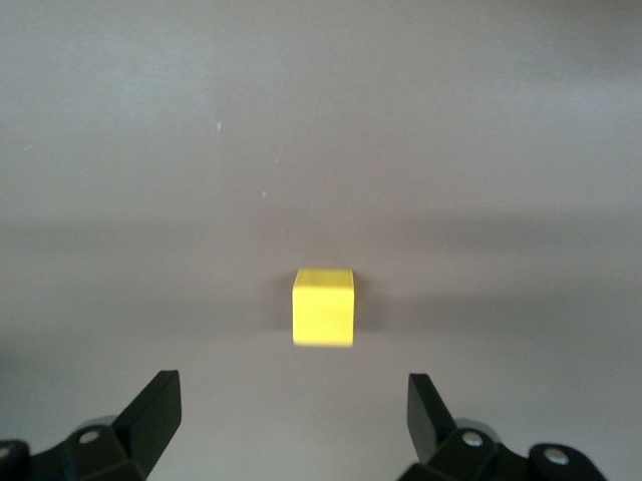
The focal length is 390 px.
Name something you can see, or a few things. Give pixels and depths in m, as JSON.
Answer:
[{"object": "block", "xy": [323, 308], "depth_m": 0.310}]

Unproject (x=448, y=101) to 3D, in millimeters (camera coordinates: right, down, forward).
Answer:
(101, -113, 312)

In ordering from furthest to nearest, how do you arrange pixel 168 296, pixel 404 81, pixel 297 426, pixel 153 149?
pixel 297 426 > pixel 168 296 > pixel 153 149 > pixel 404 81

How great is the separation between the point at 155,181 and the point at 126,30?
123mm

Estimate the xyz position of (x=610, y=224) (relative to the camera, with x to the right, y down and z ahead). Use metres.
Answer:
(0.246, -0.015, 0.329)

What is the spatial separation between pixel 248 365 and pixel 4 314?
250 millimetres

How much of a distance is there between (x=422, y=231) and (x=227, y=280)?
0.183 m

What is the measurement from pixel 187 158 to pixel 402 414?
1.046 ft

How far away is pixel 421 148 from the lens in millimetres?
322

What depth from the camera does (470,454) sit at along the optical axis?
9.8cm

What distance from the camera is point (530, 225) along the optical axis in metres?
0.333

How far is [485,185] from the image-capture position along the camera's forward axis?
32.7 cm

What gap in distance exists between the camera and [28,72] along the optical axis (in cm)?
32.6

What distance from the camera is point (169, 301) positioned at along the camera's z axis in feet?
1.216

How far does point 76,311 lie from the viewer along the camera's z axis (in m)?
0.379

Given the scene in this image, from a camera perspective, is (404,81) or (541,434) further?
(541,434)

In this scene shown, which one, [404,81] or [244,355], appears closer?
[404,81]

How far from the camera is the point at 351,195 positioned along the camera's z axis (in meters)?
0.336
